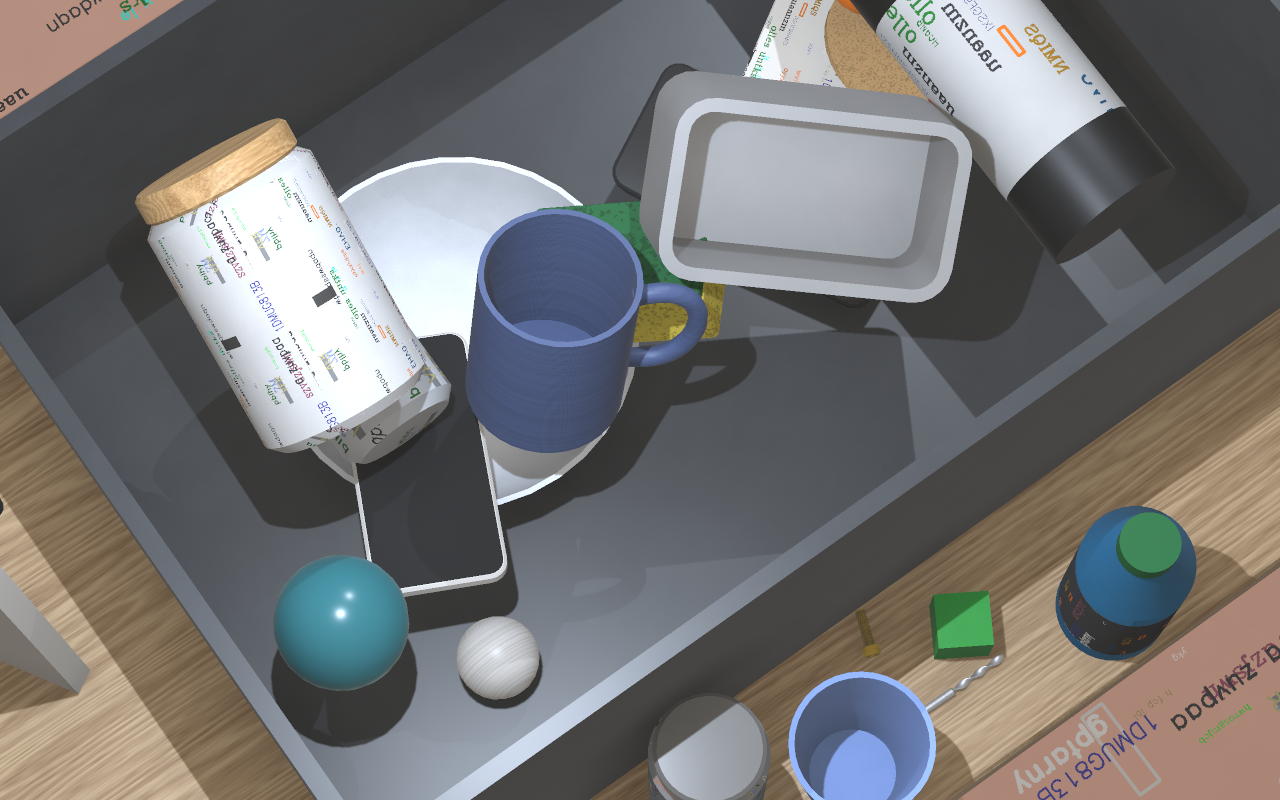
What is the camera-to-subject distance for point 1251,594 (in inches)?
104.34

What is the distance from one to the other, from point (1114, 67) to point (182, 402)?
21.33 inches

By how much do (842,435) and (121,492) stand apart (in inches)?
16.45

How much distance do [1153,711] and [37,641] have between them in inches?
50.25

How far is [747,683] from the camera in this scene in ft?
5.51

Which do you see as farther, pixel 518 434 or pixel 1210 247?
pixel 1210 247

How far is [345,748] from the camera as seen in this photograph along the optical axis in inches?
66.13

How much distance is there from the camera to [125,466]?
172.3 cm

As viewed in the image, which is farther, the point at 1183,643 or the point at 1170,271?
the point at 1183,643

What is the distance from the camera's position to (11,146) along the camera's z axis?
5.103ft

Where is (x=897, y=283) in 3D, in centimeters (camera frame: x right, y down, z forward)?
(12.8, -5.8, 160.0)

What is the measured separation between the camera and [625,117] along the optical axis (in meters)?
1.78

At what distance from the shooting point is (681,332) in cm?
159.4

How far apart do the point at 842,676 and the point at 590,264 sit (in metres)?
0.24

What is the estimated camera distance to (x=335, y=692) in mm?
1688

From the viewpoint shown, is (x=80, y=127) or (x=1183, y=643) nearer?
(x=80, y=127)

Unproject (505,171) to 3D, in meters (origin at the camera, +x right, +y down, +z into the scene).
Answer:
(-0.071, -0.120, 1.702)

